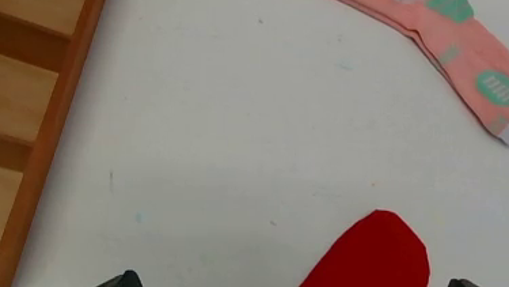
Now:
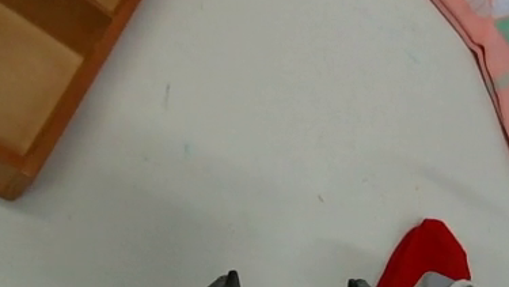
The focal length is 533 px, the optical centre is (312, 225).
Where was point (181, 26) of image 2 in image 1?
[111, 121]
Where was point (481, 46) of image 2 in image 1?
[415, 31]
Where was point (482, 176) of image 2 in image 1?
[446, 151]
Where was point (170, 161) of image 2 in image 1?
[125, 233]
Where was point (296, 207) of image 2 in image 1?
[250, 237]
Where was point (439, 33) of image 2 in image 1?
[368, 34]
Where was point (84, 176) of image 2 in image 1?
[56, 266]
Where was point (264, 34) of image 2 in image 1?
[187, 101]
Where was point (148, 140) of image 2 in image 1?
[103, 222]
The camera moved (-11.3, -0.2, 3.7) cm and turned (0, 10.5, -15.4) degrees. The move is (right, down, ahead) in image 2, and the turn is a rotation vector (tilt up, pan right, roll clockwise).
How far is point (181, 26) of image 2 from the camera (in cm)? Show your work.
Same point in image 1: (111, 121)
Lens distortion: small
Without the rotation = (111, 121) rotated by (0, -10.5, 15.4) degrees = (31, 44)
Parallax in x = 31 - 181 = -150 px
Pixels from centre = 31 - 312 = -281 px
Depth = (focal length * move right - pixels from centre * move ahead) / parallax = (533 * (-11.3) - (-281) * 3.7) / (-150) = (-6022.9 - (-1039.7)) / (-150) = -4983.2 / (-150) = 33.2 cm
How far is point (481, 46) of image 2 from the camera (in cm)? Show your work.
Same point in image 1: (415, 31)
Lens distortion: small
Without the rotation = (415, 31) rotated by (0, -10.5, 15.4) degrees = (363, 57)
Parallax in x = 363 - 481 = -118 px
Pixels from centre = 363 - 312 = 51 px
Depth = (focal length * move right - pixels from centre * move ahead) / parallax = (533 * (-11.3) - 51 * 3.7) / (-118) = (-6022.9 - 188.7) / (-118) = -6211.6 / (-118) = 52.6 cm
